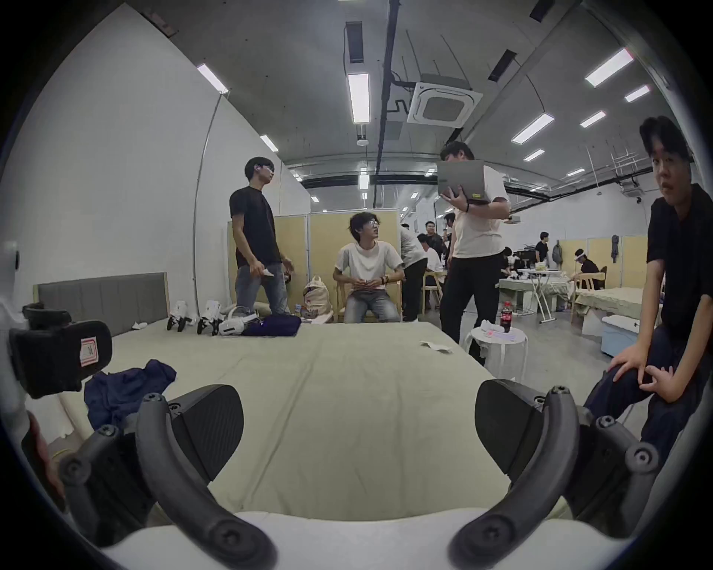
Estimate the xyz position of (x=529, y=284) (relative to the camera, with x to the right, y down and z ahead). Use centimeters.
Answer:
(291.4, -2.0, 279.0)

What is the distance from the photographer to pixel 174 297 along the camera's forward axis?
55.92 inches

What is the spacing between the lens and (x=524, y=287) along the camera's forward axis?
2.901 meters

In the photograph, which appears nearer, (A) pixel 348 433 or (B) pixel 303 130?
(A) pixel 348 433

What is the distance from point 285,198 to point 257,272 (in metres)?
3.587

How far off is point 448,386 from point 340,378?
0.325m

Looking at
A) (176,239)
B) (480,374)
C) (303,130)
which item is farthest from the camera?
(303,130)

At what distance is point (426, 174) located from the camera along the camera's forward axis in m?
6.523

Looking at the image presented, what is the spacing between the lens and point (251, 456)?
27.8cm

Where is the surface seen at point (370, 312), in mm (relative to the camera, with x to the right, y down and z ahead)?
(114, 221, 1714)

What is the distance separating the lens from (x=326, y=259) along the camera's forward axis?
227.7cm

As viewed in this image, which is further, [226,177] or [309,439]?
[226,177]

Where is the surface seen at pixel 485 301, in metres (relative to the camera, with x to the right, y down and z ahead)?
(0.834, 0.105, 1.202)

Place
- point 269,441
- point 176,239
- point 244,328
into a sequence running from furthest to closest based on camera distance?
point 176,239 → point 244,328 → point 269,441

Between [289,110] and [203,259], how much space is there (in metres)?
5.076

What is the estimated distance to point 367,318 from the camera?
1720mm

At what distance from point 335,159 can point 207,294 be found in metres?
6.598

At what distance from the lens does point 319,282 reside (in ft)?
7.249

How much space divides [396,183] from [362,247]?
580.7 cm

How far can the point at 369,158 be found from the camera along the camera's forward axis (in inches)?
258.49

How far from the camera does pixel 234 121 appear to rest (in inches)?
78.97

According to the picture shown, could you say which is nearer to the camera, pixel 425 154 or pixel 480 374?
pixel 480 374

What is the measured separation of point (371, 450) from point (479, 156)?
28.332 ft
